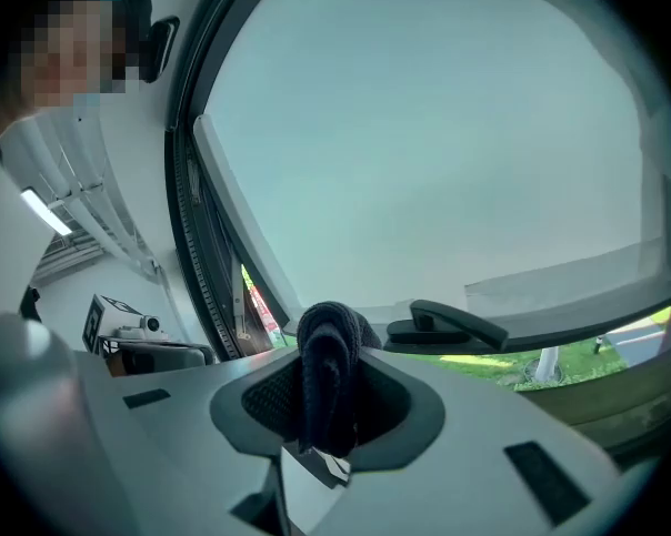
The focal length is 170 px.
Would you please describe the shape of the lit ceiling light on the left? Long and straight, like a bar
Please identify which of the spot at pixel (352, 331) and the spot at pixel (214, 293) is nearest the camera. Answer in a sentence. Out of the spot at pixel (352, 331) and the spot at pixel (214, 293), closest to the camera is the spot at pixel (352, 331).
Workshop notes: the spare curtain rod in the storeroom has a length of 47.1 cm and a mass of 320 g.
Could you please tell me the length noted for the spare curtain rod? 47.1 cm
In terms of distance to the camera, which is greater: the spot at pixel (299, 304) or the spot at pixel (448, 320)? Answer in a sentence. Between the spot at pixel (299, 304) and the spot at pixel (448, 320), the more distant from the lens is the spot at pixel (299, 304).
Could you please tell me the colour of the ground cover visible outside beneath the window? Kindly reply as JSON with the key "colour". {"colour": "green"}
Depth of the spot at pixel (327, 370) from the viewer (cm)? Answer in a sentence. The distance from the camera to the spot at pixel (327, 370) is 7.5 cm.
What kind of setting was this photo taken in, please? Indoors, beside a window
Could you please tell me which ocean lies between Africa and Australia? The Indian Ocean lies between Africa and Australia.
